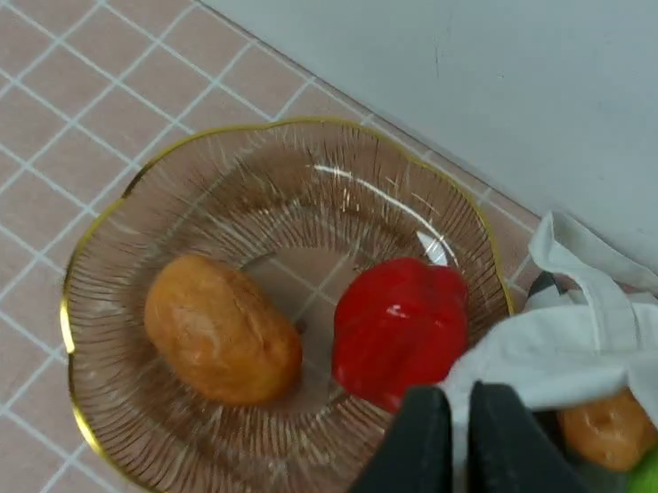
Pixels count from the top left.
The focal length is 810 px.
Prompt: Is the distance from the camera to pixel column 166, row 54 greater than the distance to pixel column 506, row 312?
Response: yes

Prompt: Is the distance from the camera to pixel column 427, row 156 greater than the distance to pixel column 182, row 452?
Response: yes

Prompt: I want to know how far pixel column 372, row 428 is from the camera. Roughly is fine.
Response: The depth is 469 millimeters.

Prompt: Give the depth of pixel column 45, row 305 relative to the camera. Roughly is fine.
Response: Roughly 480 millimeters.

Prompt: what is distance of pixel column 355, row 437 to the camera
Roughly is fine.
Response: That's 467 millimeters.

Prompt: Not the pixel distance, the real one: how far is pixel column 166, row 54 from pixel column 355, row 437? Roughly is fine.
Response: 276 millimeters

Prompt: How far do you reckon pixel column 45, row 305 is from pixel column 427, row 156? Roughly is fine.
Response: Around 249 millimeters.

